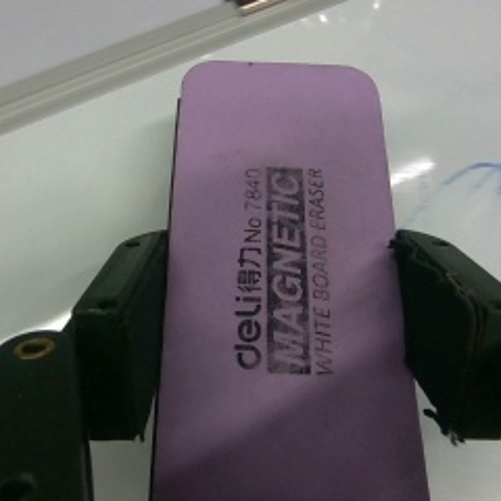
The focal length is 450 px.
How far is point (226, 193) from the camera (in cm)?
9.3
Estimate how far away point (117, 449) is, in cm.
10.2
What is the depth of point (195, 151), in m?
0.096
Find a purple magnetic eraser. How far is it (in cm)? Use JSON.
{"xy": [289, 424], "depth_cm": 7.6}
